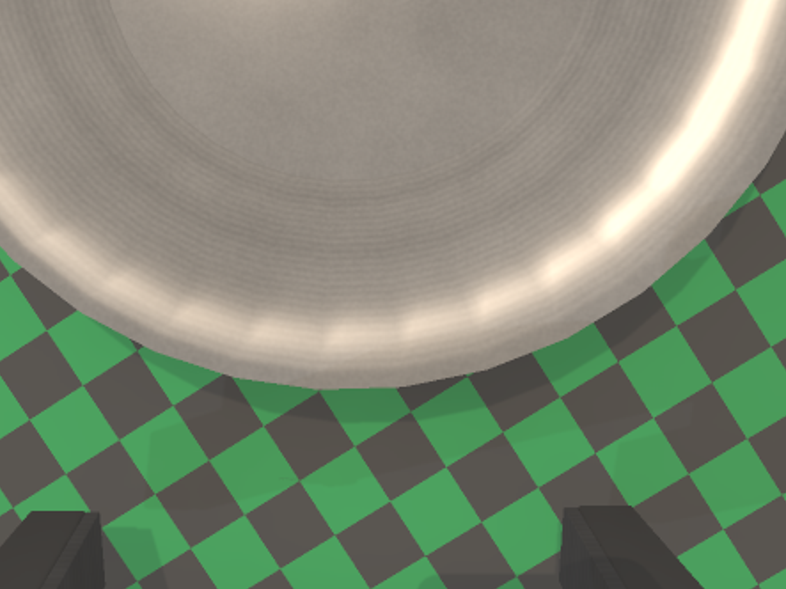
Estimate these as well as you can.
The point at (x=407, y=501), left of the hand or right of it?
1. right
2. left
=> 1
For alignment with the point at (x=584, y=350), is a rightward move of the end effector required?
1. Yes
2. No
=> 1
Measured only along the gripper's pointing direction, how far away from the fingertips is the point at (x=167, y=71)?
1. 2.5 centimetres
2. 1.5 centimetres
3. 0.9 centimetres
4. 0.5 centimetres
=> 1
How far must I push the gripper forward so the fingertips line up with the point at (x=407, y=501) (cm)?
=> 1.5 centimetres
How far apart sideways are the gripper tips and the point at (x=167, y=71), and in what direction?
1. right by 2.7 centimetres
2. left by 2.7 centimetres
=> 2
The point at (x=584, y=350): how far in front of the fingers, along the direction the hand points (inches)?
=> 0.7 inches
